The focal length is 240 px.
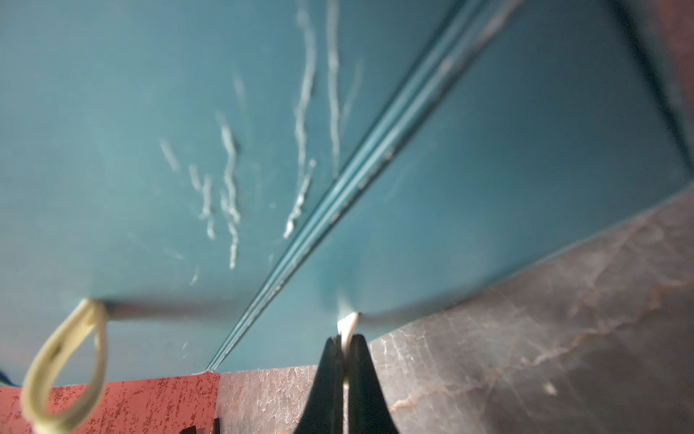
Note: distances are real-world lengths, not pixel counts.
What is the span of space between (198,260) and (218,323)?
4.5 cm

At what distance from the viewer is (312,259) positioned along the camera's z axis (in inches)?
2.37

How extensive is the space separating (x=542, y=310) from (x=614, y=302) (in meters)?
0.016

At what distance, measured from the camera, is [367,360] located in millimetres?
79

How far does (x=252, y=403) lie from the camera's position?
0.311m

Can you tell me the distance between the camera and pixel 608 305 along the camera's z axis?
64 mm

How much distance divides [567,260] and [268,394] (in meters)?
0.302

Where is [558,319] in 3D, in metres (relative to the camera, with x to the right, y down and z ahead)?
(0.064, 0.030, 0.072)

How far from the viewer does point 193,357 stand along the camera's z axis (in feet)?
0.368

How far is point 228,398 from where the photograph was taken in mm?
441

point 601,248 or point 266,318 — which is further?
point 266,318

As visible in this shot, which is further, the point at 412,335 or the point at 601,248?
the point at 412,335

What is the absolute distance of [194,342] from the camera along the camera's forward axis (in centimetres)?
9.7

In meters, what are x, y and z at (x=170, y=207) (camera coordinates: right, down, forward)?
(-0.029, -0.001, 0.041)

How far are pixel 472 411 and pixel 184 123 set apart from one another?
117mm

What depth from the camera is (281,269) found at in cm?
6.3

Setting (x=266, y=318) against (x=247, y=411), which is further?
(x=247, y=411)

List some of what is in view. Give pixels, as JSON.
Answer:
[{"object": "bottom drawer", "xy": [488, 188]}]
